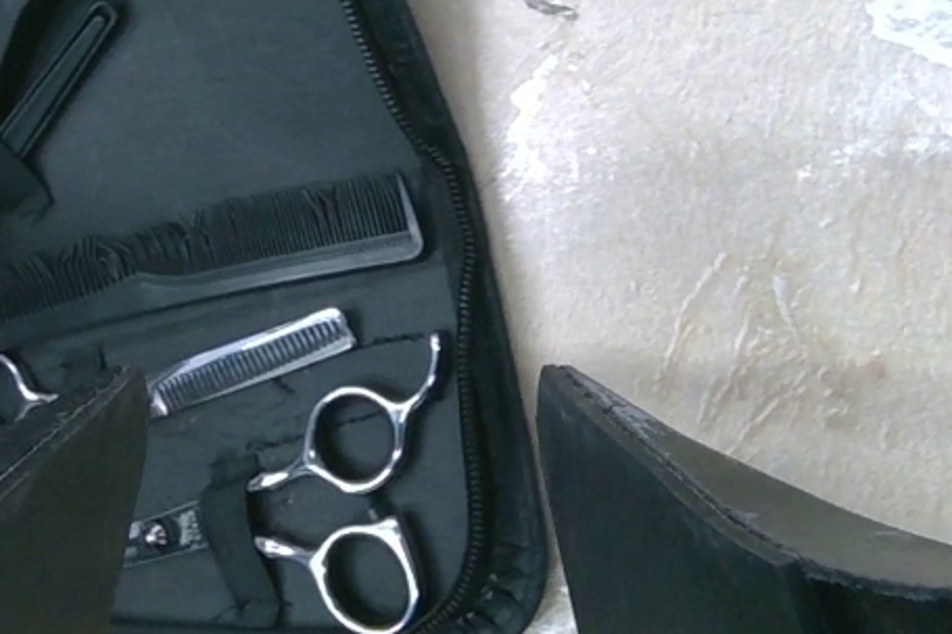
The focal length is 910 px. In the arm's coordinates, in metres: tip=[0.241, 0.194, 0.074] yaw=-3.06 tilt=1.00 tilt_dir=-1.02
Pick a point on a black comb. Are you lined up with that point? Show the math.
Black comb: pixel (241, 245)
Where the gripper would land if it went straight down: (484, 367)
Offset right in the image ~ -0.062 m
Offset up in the image ~ 0.026 m
Image right, in the arm's axes = (cos(yaw), sin(yaw)) = (cos(-3.06), sin(-3.06)) = (-0.997, -0.082)
Image up, in the arm's axes = (-sin(yaw), cos(yaw)) = (0.082, -0.997)
Move = offset right * image right + offset up * image up = -0.062 * (-0.997, -0.082) + 0.026 * (0.082, -0.997) = (0.064, -0.021) m
Goal = tip + move = (0.241, 0.194) + (0.064, -0.021) = (0.305, 0.173) m
Length of the move = sqrt(0.064**2 + (-0.021)**2) = 0.067 m
Lined up (within 0.02 m)? 0.067 >= 0.02, so no
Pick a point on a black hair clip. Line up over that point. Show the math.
Black hair clip: pixel (44, 99)
Where the gripper would land if it went straight down: (484, 367)
Offset right in the image ~ -0.120 m
Offset up in the image ~ 0.067 m
Image right, in the arm's axes = (cos(yaw), sin(yaw)) = (cos(-3.06), sin(-3.06)) = (-0.997, -0.082)
Image up, in the arm's axes = (-sin(yaw), cos(yaw)) = (0.082, -0.997)
Move = offset right * image right + offset up * image up = -0.120 * (-0.997, -0.082) + 0.067 * (0.082, -0.997) = (0.125, -0.057) m
Goal = tip + move = (0.241, 0.194) + (0.125, -0.057) = (0.366, 0.137) m
Length of the move = sqrt(0.125**2 + (-0.057)**2) = 0.137 m
Lined up already (within 0.02 m)? 0.137 >= 0.02, so no
